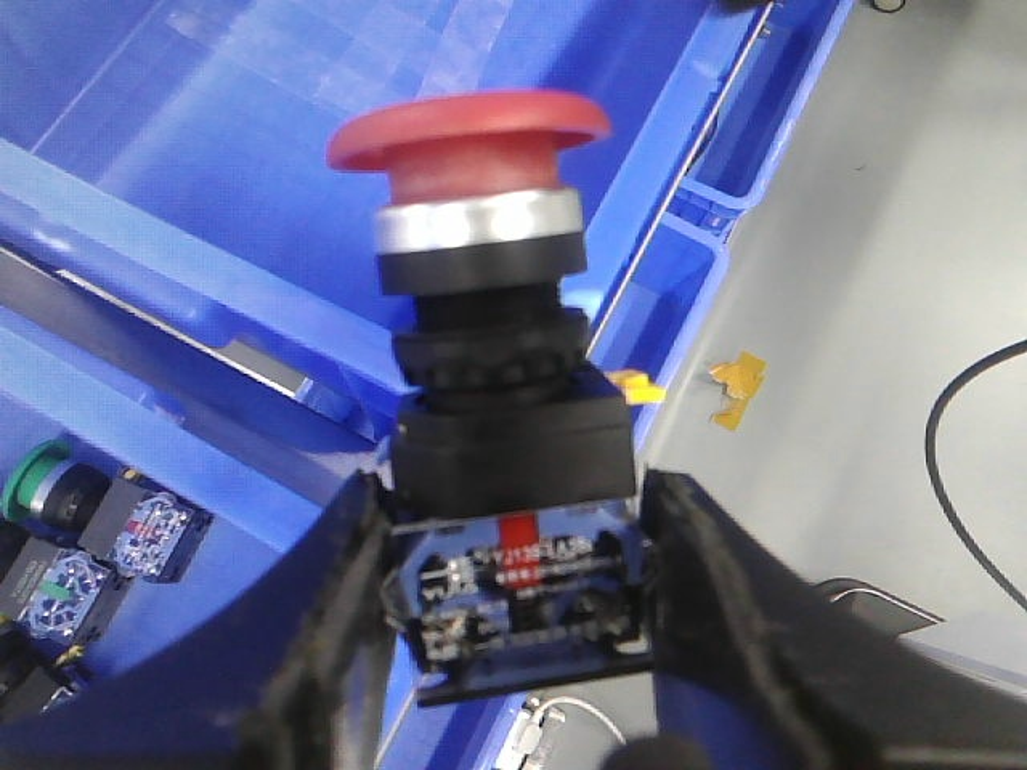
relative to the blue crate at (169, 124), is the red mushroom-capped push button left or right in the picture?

right

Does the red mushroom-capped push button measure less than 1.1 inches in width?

yes

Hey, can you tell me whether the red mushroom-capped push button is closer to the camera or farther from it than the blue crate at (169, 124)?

closer

